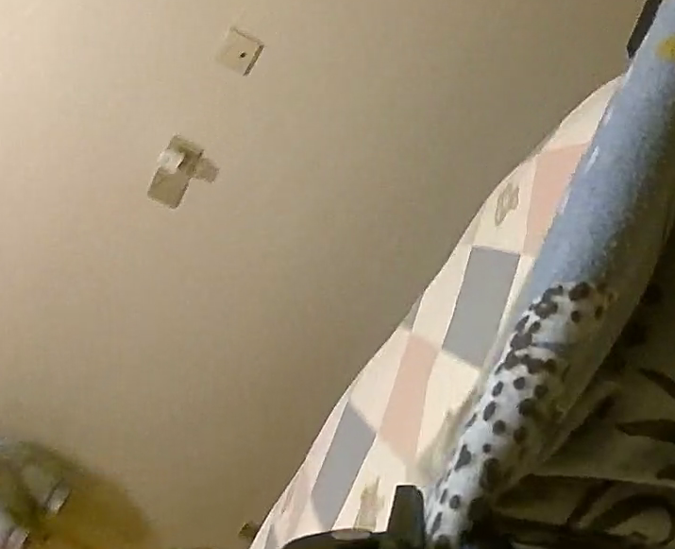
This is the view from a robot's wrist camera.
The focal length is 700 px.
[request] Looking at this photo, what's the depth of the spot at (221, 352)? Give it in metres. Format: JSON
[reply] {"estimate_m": 2.105}
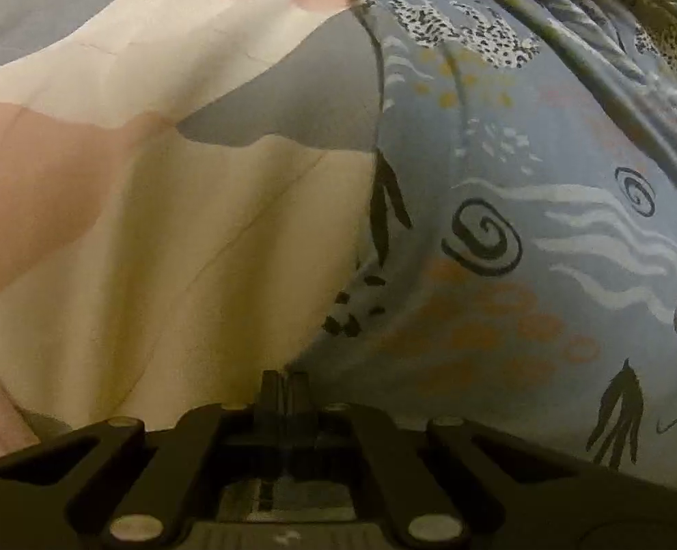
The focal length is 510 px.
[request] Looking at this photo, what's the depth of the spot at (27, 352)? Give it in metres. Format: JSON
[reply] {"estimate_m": 0.140}
